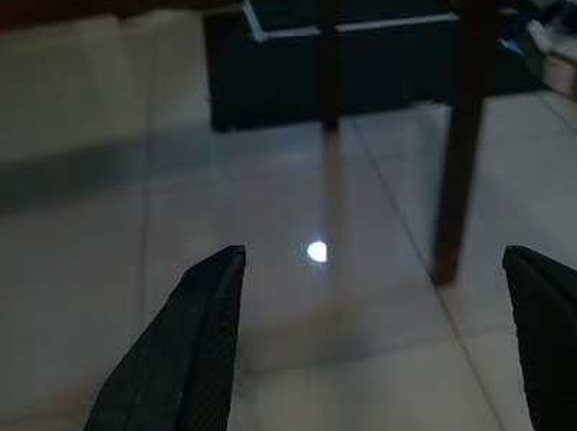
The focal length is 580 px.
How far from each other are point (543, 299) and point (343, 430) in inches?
35.82

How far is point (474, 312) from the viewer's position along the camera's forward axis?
3.551 feet

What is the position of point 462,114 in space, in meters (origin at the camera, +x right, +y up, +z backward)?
(0.268, 0.156, -0.889)

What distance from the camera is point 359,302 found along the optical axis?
1125 mm

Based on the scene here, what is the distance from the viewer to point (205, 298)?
0.295ft

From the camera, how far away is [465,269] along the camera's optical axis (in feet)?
3.813

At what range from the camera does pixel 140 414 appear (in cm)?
7.2

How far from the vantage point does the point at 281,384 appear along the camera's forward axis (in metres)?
1.008

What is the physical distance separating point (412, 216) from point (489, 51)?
0.529 meters

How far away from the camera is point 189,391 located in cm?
7.5

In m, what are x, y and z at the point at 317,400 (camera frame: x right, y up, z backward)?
(0.048, -0.302, -0.979)

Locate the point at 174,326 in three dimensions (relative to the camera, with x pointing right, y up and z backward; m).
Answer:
(-0.016, -0.016, -0.084)

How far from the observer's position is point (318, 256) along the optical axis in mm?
1225

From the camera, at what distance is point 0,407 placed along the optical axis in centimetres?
103.2

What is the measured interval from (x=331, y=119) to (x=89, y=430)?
4.960 ft
